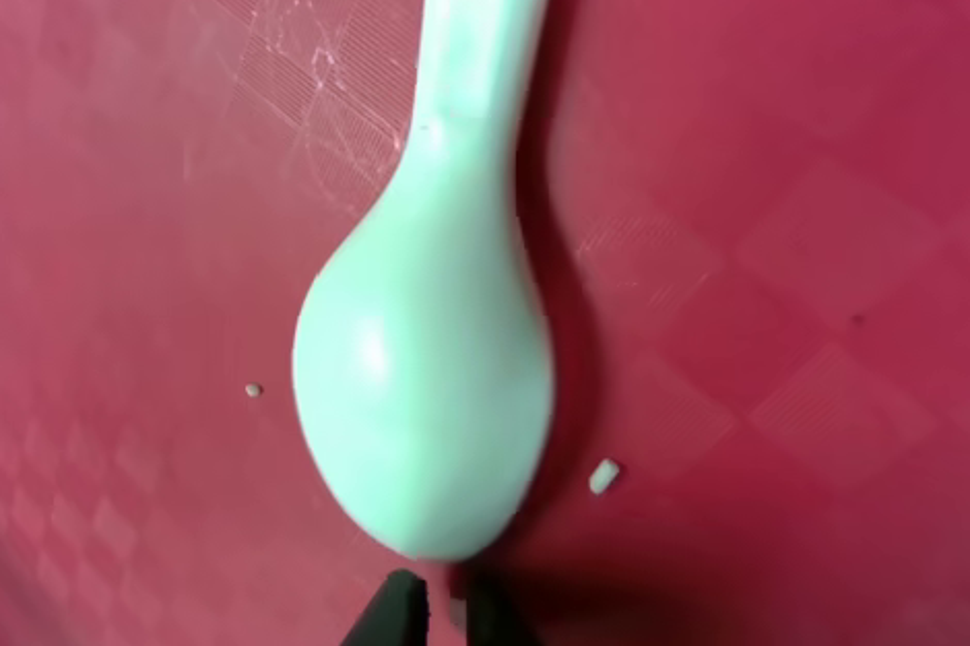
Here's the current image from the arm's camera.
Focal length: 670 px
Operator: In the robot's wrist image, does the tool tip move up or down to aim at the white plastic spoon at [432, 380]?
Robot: Up
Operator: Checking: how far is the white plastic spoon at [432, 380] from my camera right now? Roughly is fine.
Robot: Roughly 7 cm
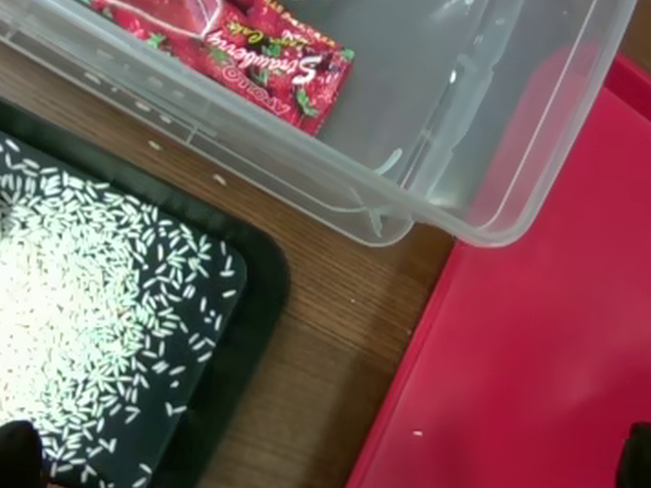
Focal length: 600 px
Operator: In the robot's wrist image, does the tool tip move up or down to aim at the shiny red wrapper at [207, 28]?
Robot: Up
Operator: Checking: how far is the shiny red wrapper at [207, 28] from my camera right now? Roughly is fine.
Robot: Roughly 26 cm
